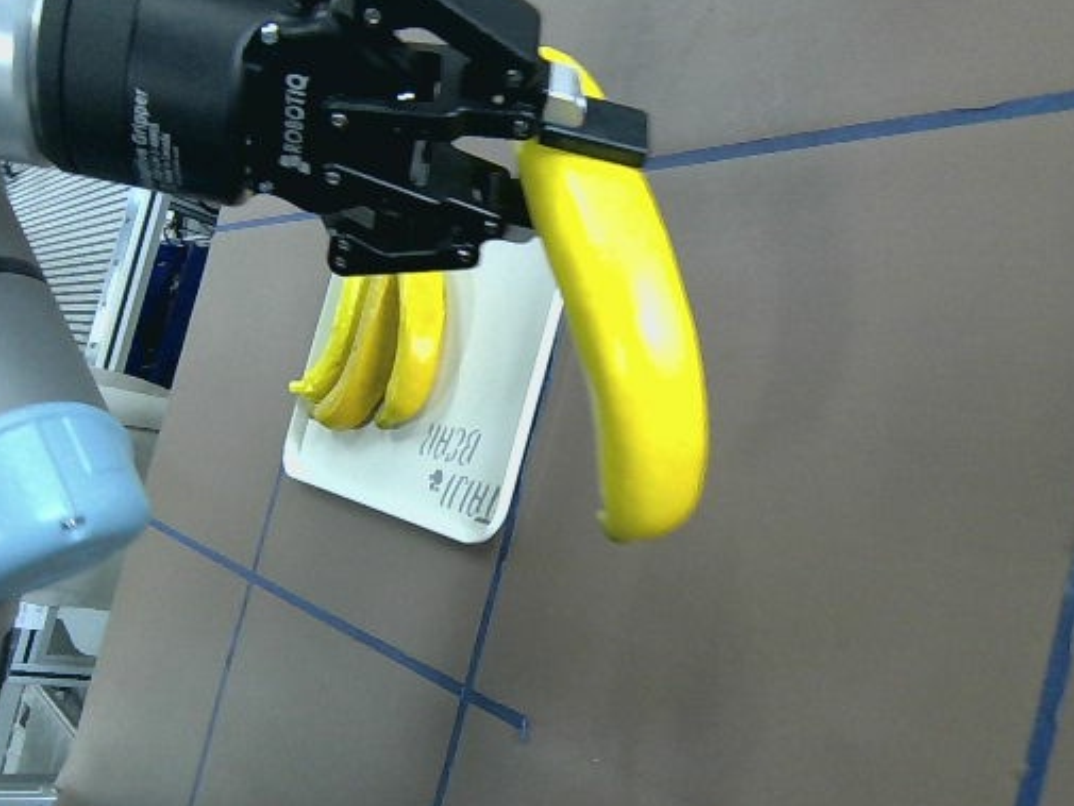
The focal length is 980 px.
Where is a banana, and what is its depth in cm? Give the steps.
Pixel: (645, 502)
Opposite edges: (586, 157), (672, 530)
Apparent size = √((672 - 586)² + (530 - 157)²) = 383 px
Physical size ≈ 13.8 cm
Distance from the camera = focal length · physical size / apparent size = 980 · 13.8 / 383 = 35.3 cm
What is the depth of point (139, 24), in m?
0.295
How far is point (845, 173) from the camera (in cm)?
56.6
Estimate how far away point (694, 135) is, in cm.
66.9
